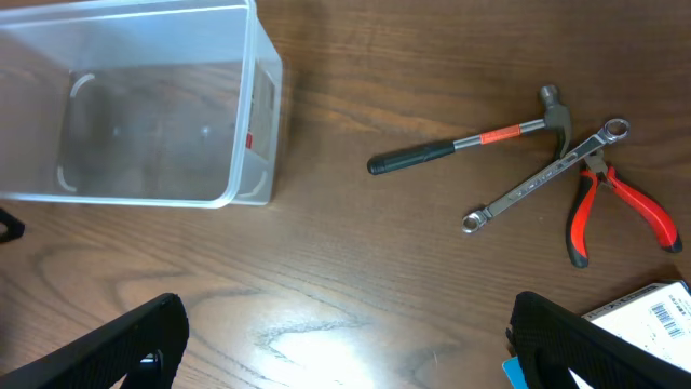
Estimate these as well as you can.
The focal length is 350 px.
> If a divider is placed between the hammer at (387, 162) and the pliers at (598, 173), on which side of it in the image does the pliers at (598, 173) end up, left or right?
right
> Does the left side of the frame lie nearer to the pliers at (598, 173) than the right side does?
no
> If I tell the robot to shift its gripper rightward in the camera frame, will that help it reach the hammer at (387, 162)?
yes
